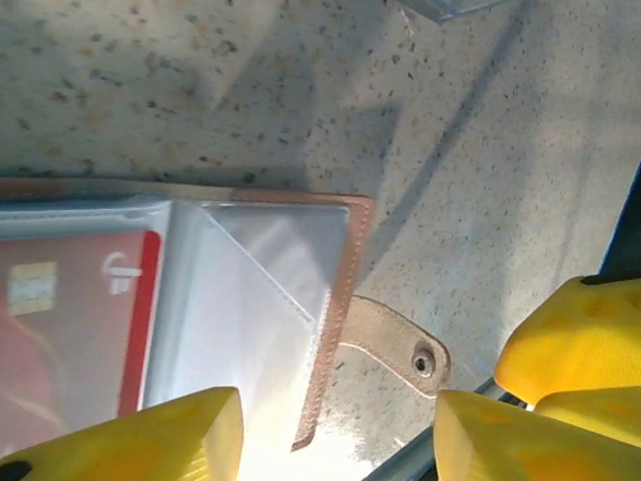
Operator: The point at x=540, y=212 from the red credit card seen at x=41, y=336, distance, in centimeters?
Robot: That's roughly 32.5 centimeters.
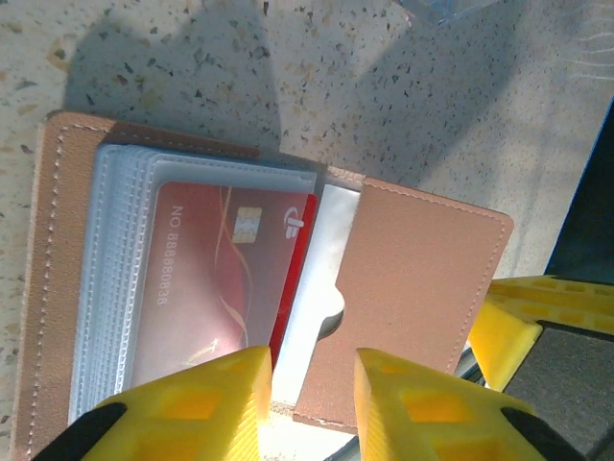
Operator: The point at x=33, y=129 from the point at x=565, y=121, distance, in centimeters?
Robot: That's roughly 43.3 centimeters.
